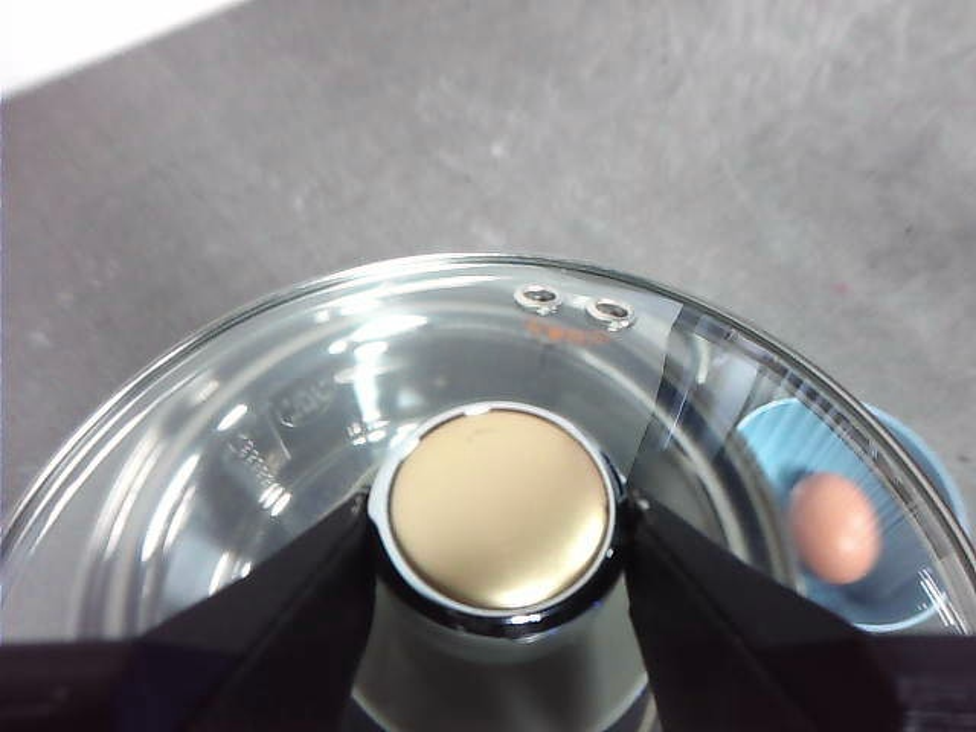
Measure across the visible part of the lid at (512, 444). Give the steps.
True span: about 20.1 cm
Endpoints: (63, 448), (896, 442)
Span in the image = sqrt((896 - 63)^2 + (448 - 442)^2) = 833 px
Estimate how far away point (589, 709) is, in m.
0.13
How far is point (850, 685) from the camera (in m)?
0.06
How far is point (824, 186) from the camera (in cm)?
52.0
